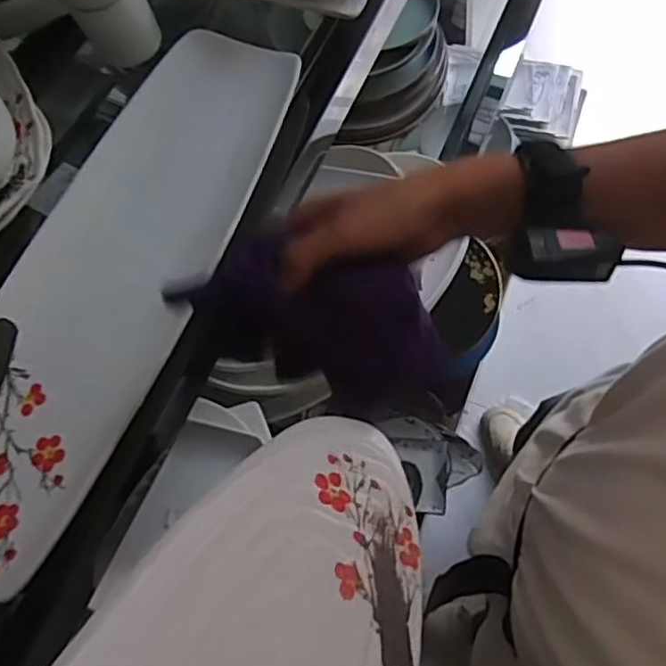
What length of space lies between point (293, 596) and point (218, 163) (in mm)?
402

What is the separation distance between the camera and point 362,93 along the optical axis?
874mm

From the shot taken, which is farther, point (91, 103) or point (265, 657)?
point (91, 103)

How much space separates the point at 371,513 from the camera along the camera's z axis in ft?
1.102

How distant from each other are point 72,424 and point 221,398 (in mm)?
254

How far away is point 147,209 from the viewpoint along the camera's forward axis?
1.829 ft

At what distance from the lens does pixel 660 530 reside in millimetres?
276

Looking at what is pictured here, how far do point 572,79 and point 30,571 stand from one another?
143.9cm

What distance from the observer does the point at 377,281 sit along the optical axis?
0.395 metres

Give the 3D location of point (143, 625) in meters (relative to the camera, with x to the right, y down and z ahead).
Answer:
(-0.061, 0.094, 0.230)

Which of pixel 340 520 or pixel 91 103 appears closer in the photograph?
pixel 340 520

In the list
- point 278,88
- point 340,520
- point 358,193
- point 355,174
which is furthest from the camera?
point 355,174

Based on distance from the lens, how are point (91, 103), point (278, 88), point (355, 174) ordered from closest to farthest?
point (278, 88) → point (355, 174) → point (91, 103)

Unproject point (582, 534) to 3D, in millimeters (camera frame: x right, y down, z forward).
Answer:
(131, 103, 338)

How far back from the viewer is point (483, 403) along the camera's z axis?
1.473 metres

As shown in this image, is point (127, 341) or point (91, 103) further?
point (91, 103)

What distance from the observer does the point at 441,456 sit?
4.024 ft

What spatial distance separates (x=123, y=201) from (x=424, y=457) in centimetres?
82.8

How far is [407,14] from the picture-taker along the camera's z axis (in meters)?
0.865

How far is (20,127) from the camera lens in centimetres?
54.7

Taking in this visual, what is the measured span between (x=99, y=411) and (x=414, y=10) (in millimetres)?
703

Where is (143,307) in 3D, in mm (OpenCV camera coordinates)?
(-148, -23, 525)

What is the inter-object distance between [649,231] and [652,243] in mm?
15
